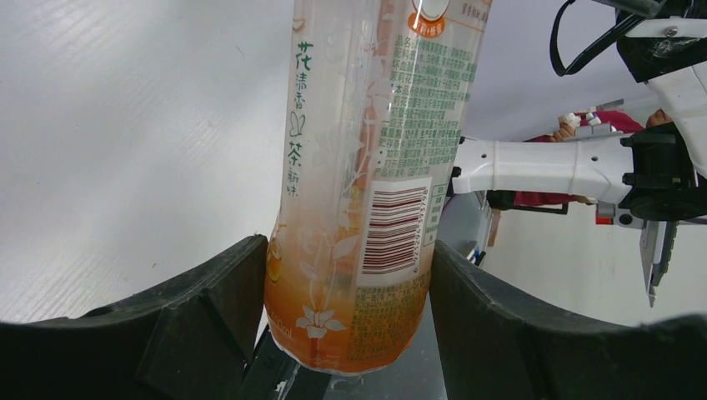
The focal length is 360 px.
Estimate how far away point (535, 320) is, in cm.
6.8
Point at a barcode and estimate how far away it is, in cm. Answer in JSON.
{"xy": [392, 229], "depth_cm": 10.8}
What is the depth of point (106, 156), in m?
0.29
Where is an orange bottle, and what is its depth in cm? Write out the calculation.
Pixel: (367, 209)
Edge pixels: (282, 173), (445, 190)
Span in pixels = √((445 − 282)² + (190 − 173)²) = 164 px
Physical span ≈ 5.1 cm
Depth = focal length × physical span ÷ span in pixels = 360 × 5.1 ÷ 164 = 11.2 cm
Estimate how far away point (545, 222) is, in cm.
276.7
